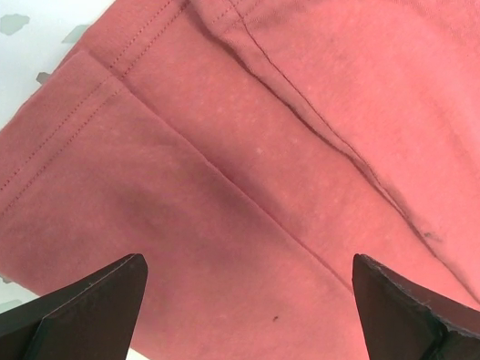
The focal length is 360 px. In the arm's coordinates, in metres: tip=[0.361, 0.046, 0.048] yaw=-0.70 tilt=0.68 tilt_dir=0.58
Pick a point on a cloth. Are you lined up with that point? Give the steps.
Cloth: at (165, 146)
Spot straight below the gripper: (233, 236)
Gap right in the image ≈ -0.032 m
Gap up in the image ≈ 0.046 m
Image right, in the arm's axes = (cos(yaw), sin(yaw)) = (cos(-0.70), sin(-0.70)) = (0.765, -0.644)
Image up, in the arm's axes = (-sin(yaw), cos(yaw)) = (0.644, 0.765)
Move = gap right * image right + gap up * image up = -0.032 * (0.765, -0.644) + 0.046 * (0.644, 0.765) = (0.005, 0.056) m
Target = tip + move = (0.361, 0.046) + (0.005, 0.056) = (0.366, 0.102) m
Length of the move = sqrt(0.005^2 + 0.056^2) = 0.056 m
Lined up (within 0.02 m)? 0.056 >= 0.02, so no
